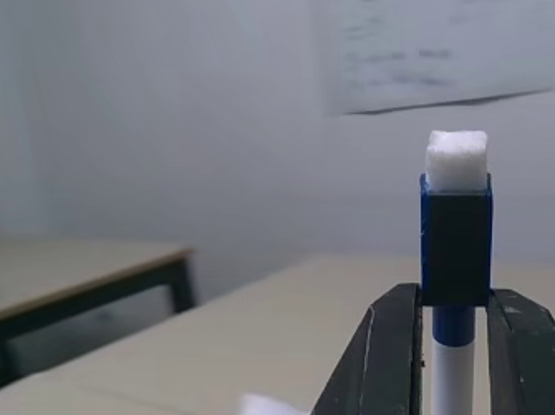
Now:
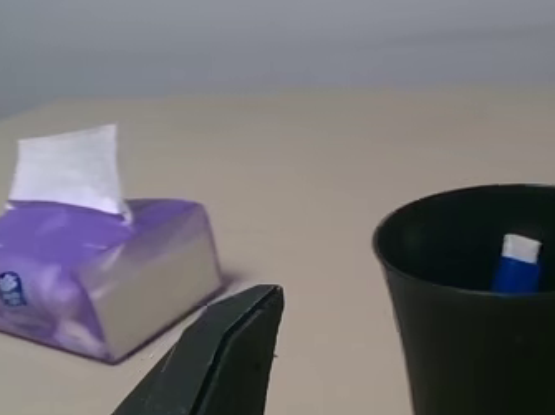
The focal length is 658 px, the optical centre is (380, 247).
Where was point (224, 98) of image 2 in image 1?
hidden
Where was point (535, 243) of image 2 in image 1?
out of view
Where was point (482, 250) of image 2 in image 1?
out of view
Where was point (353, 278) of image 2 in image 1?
out of view
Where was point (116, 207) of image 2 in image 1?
out of view
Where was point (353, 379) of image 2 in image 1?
out of view
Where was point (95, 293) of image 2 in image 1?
out of view
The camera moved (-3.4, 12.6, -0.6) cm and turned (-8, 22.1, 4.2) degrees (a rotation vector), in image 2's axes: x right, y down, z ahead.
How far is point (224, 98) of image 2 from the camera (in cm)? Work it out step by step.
Same point in image 1: hidden, so can't triangulate
Estimated depth ≈ 112.6 cm
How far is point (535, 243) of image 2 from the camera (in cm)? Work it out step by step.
Same point in image 1: out of view, so can't triangulate
Estimated depth ≈ 22.1 cm
